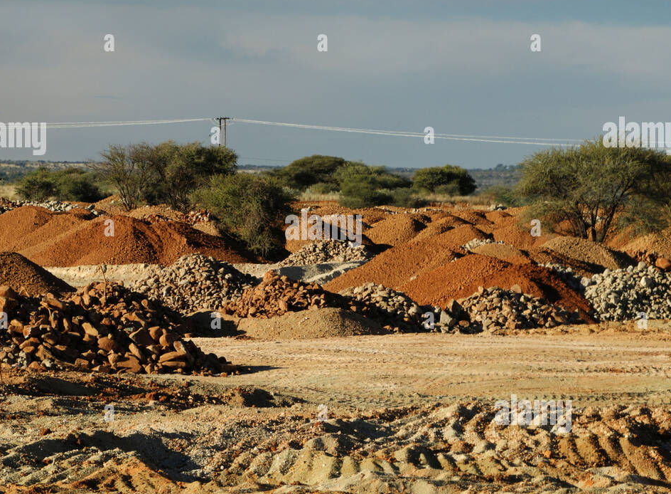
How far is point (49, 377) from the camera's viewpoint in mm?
10652

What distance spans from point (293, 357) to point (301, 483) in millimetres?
7264

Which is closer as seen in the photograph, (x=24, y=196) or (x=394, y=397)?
(x=394, y=397)

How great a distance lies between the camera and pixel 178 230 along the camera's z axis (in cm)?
2818

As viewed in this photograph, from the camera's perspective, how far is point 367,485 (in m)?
6.66

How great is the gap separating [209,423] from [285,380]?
12.7ft

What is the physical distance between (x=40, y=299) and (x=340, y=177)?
5423 centimetres

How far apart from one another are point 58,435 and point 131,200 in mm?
34648

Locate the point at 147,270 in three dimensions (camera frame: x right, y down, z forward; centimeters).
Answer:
(-526, 65, 2422)

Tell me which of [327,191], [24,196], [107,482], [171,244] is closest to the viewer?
[107,482]

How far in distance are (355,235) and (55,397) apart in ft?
71.9

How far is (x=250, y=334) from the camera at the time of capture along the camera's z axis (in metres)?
17.1

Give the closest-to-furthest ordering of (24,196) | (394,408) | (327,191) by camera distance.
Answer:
(394,408) < (24,196) < (327,191)

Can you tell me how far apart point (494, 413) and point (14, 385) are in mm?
5436

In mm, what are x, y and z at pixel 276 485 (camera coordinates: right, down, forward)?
(-475, 1926, 6997)

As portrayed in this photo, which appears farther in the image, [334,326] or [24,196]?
[24,196]

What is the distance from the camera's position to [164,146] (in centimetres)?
4135

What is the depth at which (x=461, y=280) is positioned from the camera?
20376 millimetres

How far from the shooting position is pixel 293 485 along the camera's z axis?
6.91 meters

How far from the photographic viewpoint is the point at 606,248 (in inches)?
1074

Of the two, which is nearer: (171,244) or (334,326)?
(334,326)

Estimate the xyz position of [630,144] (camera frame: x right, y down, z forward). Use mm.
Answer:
(11165, -3880, 33074)

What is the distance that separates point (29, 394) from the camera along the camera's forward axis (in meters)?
9.78
